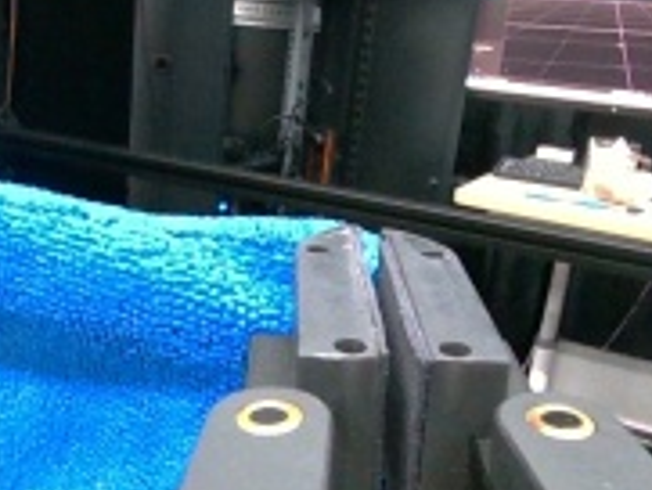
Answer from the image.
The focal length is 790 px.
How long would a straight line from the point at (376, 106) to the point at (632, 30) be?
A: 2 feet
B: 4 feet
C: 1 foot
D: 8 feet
A
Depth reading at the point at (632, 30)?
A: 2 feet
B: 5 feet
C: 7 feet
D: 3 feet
B
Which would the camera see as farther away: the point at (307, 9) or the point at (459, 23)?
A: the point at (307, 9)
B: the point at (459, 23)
A
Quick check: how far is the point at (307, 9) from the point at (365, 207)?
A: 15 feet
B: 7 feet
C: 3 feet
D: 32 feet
C
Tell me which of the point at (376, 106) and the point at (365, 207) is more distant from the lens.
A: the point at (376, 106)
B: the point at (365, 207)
A
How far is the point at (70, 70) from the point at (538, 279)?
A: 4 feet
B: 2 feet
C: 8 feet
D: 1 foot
A
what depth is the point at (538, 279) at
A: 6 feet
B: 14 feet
A
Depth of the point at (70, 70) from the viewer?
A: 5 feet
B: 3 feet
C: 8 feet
A
